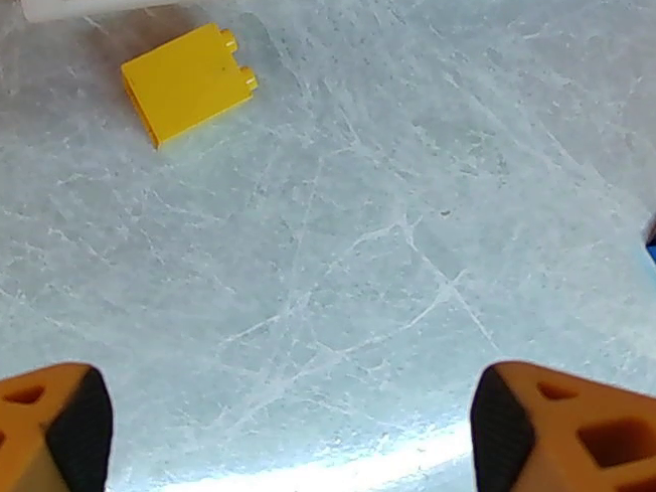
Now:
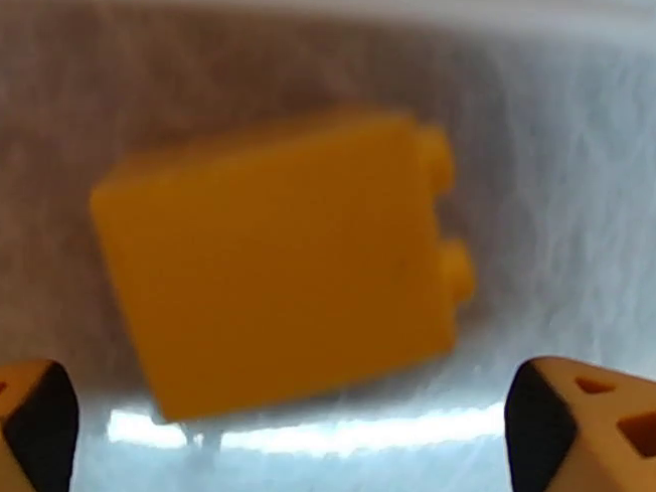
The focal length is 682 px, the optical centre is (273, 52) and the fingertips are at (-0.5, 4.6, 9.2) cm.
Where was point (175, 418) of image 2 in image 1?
[161, 140]
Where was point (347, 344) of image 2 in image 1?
[212, 98]
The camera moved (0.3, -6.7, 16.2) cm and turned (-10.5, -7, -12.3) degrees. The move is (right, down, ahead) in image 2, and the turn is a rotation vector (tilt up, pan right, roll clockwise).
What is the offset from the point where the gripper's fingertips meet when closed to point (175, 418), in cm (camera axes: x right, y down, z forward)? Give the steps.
In image 1: (161, 140)
Lens distortion: too large to triangulate
Estimated depth ≈ 7.4 cm
Right of the camera ≈ -1.2 cm
Down from the camera ≈ 4.5 cm
From the fingertips = (right, down, depth) − fingertips = (-1.2, 4.5, 7.4) − (-0.5, 4.6, 9.2) = (-0.7, -0.1, -1.8) cm
Is that point where the fingertips would close? yes
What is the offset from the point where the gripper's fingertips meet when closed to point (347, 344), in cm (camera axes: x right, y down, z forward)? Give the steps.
In image 1: (212, 98)
Lens distortion: small
Corrected for the turn = (212, 98) rotated by (10.5, 7, 12.3) degrees = (300, -32)
Disparity in y = -32 − 344 = -376 px
Pixels from centre = -32 − 52 = -84 px
Depth = (focal length × move down − pixels from centre × move ahead) ÷ disparity = (682 × (-6.7) − (-84) × 16.2) ÷ (-376) = (-4569.4 − (-1360.8)) ÷ (-376) = -3208.6 ÷ (-376) = 8.5 cm
Right of the camera ≈ 1.0 cm
Down from the camera ≈ 4.0 cm
From the fingertips = (right, down, depth) − fingertips = (1.0, 4.0, 8.5) − (-0.5, 4.6, 9.2) = (1.5, -0.6, -0.7) cm
Is that point where the fingertips would close? yes
